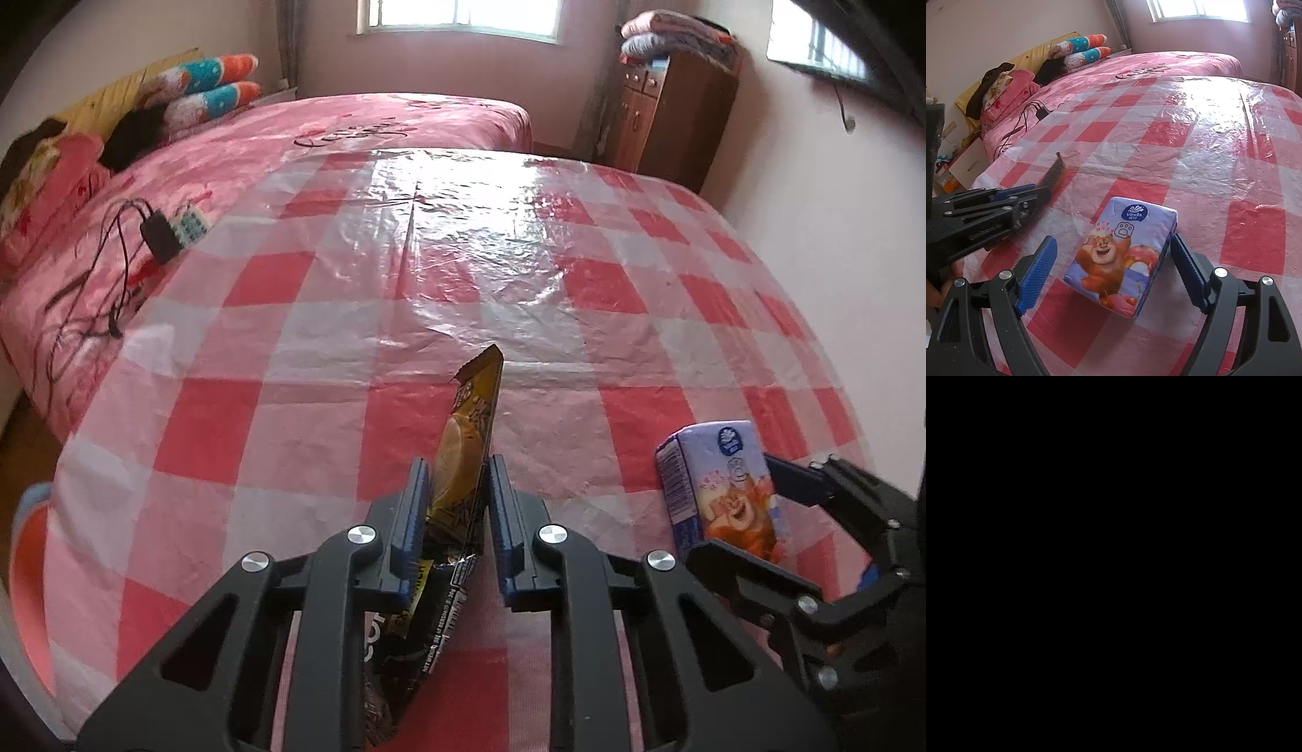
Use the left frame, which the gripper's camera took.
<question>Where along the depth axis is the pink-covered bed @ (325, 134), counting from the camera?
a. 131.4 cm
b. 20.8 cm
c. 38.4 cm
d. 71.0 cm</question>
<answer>d.</answer>
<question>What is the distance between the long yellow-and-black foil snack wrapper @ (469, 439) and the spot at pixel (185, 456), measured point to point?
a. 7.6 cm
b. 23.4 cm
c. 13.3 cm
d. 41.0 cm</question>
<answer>c.</answer>
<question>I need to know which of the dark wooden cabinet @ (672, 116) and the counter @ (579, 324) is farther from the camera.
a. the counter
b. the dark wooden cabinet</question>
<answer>b.</answer>
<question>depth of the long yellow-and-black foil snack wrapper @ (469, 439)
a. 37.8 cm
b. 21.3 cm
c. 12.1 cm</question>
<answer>c.</answer>
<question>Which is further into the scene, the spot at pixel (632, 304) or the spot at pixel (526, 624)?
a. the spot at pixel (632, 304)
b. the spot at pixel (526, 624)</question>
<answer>a.</answer>
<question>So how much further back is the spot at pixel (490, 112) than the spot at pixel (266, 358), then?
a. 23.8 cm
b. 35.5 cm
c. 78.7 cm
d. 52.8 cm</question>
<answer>c.</answer>
